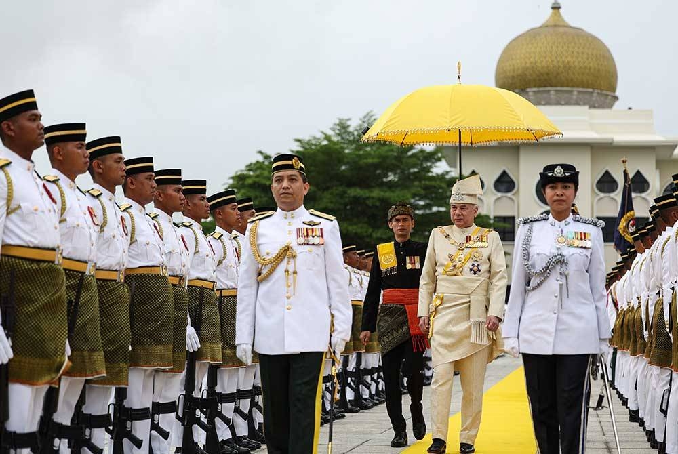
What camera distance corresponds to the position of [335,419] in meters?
13.1

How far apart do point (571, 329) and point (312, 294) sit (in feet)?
5.77

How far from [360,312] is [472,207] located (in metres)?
6.04

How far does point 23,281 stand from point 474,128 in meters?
4.93

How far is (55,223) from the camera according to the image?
655 cm

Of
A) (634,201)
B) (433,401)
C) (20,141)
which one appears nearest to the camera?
(20,141)

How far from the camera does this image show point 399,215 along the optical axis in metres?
10.6

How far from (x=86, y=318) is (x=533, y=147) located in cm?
5407

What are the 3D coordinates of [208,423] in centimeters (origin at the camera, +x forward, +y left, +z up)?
(942, 111, -167)

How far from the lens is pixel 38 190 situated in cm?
650

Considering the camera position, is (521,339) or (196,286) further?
(196,286)

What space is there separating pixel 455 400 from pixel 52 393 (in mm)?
10539

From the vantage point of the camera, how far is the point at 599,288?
296 inches

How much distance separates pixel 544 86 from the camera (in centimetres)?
6091

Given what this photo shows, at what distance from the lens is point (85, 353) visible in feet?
22.9

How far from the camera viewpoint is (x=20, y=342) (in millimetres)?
6219

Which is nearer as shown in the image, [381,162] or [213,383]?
[213,383]

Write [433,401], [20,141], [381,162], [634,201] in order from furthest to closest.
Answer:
[634,201], [381,162], [433,401], [20,141]

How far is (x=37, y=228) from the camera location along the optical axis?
20.8 ft

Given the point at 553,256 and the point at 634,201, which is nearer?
the point at 553,256

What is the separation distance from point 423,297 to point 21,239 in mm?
4269

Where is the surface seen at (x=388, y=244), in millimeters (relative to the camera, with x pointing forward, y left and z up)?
(10984, -487, -171)

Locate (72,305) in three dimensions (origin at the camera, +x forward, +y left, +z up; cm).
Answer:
(688, 165, -49)
